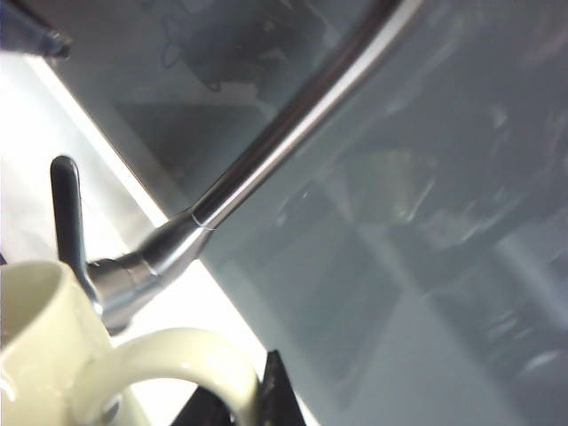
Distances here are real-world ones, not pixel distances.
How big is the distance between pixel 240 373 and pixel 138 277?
0.241 meters

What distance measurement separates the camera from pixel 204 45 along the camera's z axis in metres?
0.328

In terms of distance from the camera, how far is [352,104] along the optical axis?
299mm

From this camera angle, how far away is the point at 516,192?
27.2 centimetres

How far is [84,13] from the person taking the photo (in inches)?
14.51

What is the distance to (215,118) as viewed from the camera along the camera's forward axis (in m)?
0.344

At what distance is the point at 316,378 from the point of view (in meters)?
0.365

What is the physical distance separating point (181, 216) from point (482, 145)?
8.58 inches

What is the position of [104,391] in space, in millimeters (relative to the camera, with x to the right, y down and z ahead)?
(-36, 35, 79)

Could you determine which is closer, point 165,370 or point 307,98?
point 165,370

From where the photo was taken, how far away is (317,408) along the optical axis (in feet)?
1.218

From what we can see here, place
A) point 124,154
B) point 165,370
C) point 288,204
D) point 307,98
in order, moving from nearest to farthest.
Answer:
point 165,370
point 307,98
point 288,204
point 124,154

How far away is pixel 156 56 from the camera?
0.347 metres

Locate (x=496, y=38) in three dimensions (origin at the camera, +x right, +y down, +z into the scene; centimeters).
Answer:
(13.0, -10.9, 25.5)

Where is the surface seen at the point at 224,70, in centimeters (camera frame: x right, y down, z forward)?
(-5.3, -11.4, 32.8)

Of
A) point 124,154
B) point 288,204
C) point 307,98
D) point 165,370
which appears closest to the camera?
point 165,370

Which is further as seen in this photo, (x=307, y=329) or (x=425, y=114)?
(x=307, y=329)

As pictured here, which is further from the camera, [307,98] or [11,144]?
[11,144]

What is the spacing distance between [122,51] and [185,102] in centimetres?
7.7

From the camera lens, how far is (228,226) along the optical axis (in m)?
0.371

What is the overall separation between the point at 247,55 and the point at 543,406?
0.346m

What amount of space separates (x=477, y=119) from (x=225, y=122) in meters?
0.193
